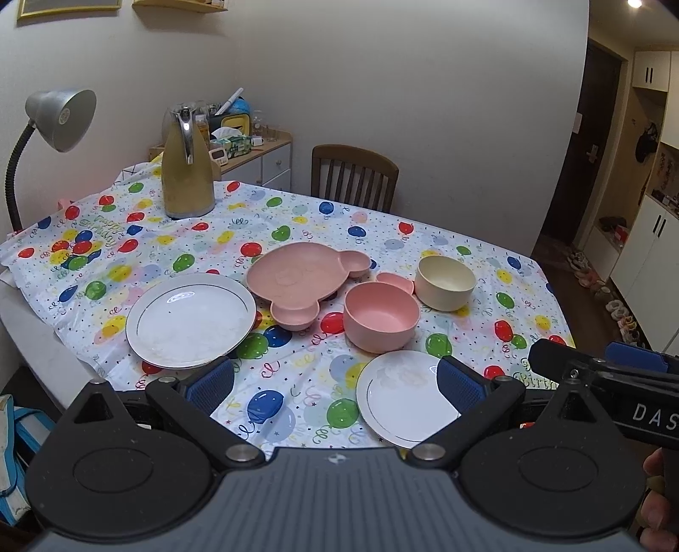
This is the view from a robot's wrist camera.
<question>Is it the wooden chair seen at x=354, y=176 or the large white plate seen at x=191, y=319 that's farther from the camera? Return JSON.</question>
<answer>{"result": "wooden chair"}</answer>
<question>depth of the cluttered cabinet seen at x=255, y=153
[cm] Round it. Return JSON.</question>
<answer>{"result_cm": 119}</answer>
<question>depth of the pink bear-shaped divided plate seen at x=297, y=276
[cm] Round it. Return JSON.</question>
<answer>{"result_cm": 58}</answer>
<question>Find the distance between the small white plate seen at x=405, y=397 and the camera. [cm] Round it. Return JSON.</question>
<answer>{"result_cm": 39}</answer>
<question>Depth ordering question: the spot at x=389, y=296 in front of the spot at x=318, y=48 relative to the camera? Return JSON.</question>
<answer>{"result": true}</answer>
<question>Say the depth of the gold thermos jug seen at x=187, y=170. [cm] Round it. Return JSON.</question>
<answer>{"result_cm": 67}</answer>
